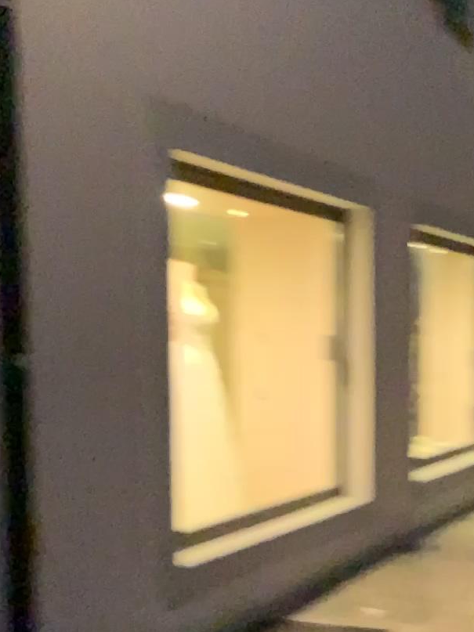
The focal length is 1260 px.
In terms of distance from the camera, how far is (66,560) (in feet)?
14.5

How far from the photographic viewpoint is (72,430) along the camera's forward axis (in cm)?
450

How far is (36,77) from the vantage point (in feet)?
14.3

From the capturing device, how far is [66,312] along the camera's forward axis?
4.50m
